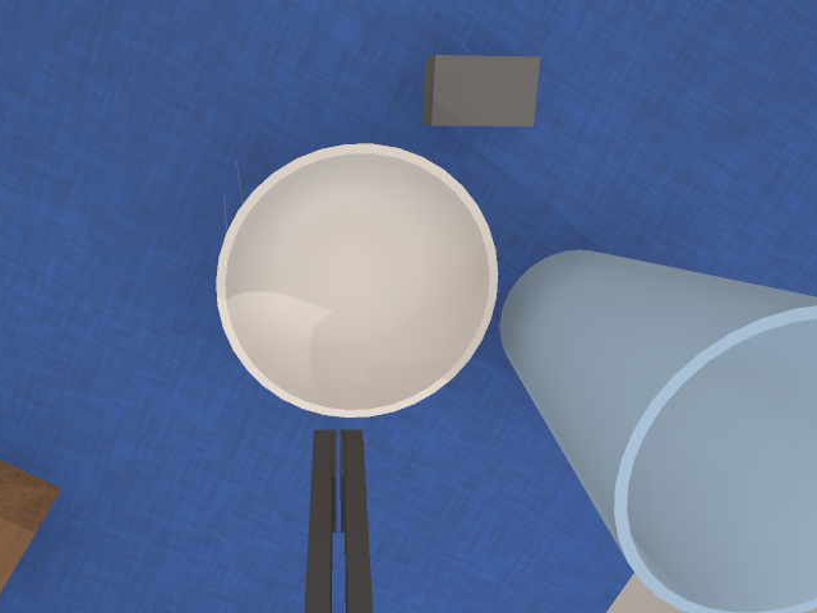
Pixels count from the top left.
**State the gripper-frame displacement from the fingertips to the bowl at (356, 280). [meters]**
0.007 to the right, 0.008 up, 0.087 forward

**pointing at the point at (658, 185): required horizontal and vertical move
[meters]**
0.121 to the right, 0.039 up

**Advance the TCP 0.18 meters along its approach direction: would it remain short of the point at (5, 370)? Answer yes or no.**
no

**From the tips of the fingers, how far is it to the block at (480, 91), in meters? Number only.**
0.128

